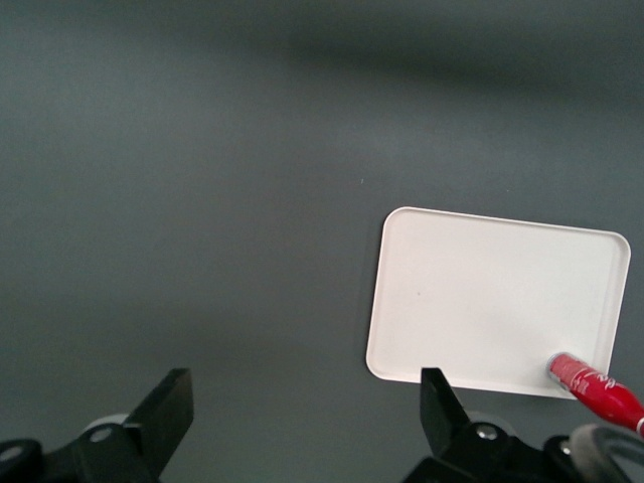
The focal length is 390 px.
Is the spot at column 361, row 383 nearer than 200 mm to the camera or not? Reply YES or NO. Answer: NO
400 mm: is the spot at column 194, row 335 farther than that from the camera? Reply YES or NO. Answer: YES
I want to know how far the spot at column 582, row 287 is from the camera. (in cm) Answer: 59.1
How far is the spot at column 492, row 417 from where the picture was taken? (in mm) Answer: 597
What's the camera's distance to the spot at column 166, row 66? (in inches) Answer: 21.6
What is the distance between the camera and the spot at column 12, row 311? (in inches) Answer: 22.6
